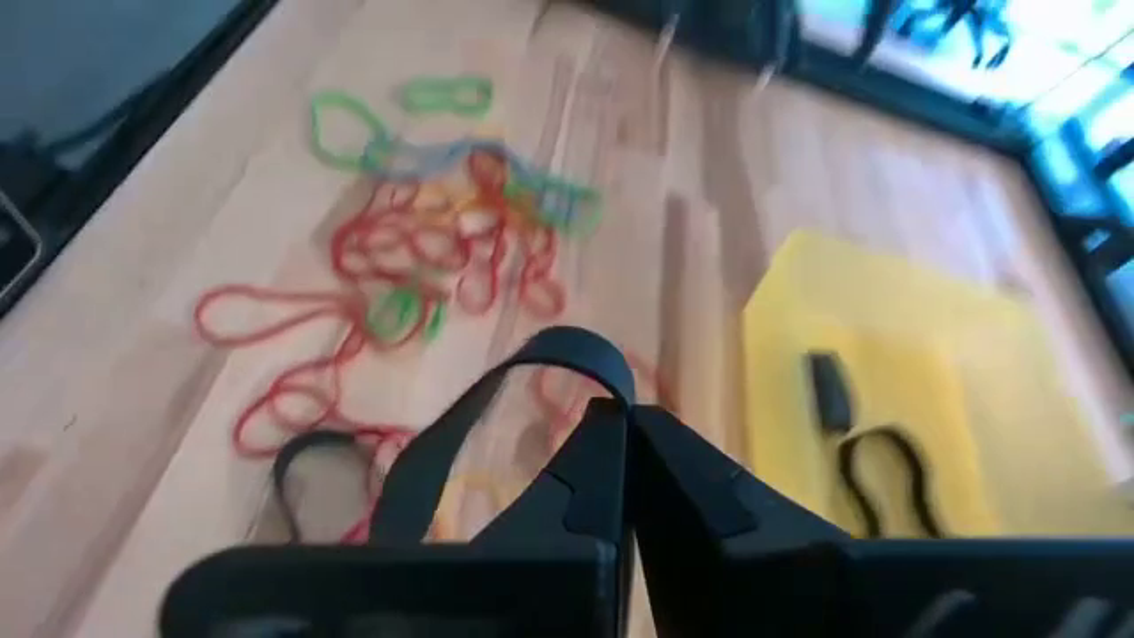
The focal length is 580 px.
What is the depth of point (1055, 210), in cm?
57.2
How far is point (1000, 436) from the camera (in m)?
0.373
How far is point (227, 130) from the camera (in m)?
0.347
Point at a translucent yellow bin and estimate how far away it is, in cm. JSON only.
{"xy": [939, 342], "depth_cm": 41.1}
